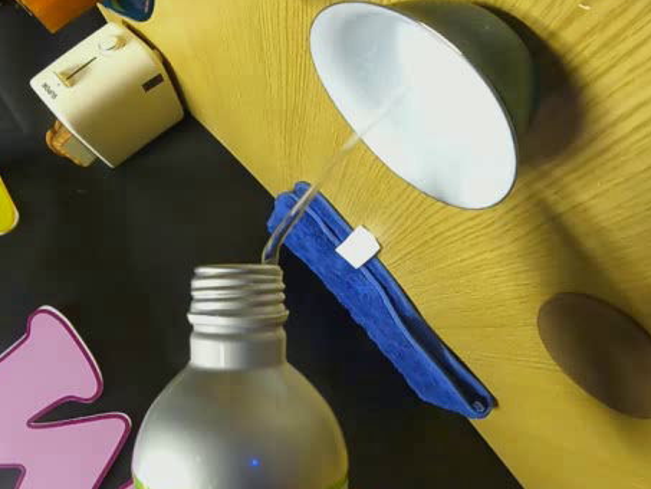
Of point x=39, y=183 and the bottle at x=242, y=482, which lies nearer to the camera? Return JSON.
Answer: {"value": "bottle at x=242, y=482"}
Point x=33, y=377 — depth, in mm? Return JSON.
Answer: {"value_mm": 462}
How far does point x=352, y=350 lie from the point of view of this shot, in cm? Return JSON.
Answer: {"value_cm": 55.8}
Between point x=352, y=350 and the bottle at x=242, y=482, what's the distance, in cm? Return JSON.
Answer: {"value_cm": 48.0}
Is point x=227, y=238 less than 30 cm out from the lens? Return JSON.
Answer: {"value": false}
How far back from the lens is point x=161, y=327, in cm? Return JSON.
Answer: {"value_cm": 53.4}
